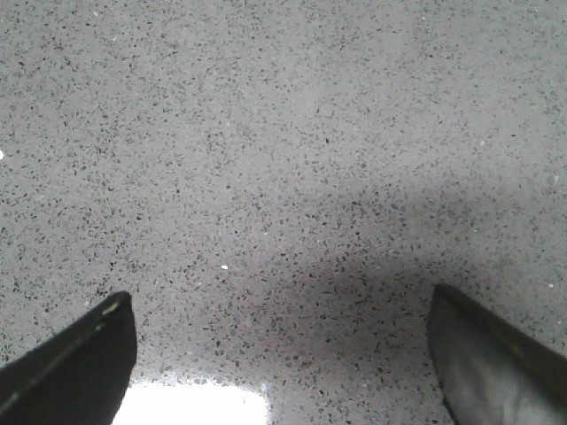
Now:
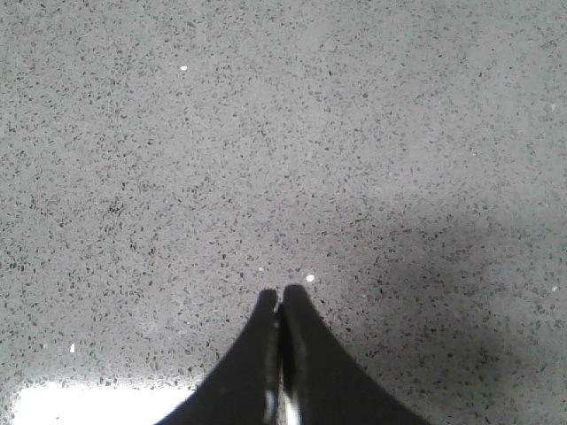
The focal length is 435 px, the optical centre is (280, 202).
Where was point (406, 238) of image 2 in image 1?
[407, 323]
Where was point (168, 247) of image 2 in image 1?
[160, 334]
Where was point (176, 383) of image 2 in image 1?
out of view
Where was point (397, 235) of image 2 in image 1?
[398, 320]
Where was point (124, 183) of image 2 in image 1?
[112, 264]
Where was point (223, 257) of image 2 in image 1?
[218, 345]
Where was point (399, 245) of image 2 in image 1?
[400, 331]
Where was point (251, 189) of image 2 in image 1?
[246, 269]
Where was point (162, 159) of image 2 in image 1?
[152, 237]
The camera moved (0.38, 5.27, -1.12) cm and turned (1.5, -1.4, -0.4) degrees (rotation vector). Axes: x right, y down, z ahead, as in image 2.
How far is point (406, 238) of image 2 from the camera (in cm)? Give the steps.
Match in image 1: (407, 323)
Lens distortion: small
Corrected for the turn = (407, 323) rotated by (-1.5, 1.4, 0.4) degrees = (419, 337)
Shift in y = 337 - 238 = 99 px
Pixels from centre = 337 - 202 = 135 px
Depth = (focal length × move down - pixels from centre × move ahead) / shift = (435 × 5.27 - 135 × (-1.12)) / 99 = (2292.45 - (-151.2)) / 99 = 2443.65 / 99 = 24.7 cm
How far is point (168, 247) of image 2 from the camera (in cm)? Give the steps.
Match in image 1: (160, 334)
Lens distortion: small
Corrected for the turn = (160, 334) rotated by (-1.5, 1.4, 0.4) degrees = (169, 345)
Shift in y = 345 - 247 = 98 px
Pixels from centre = 345 - 202 = 143 px
Depth = (focal length × move down - pixels from centre × move ahead) / shift = (435 × 5.27 - 143 × (-1.12)) / 98 = (2292.45 - (-160.16)) / 98 = 2452.61 / 98 = 25.0 cm
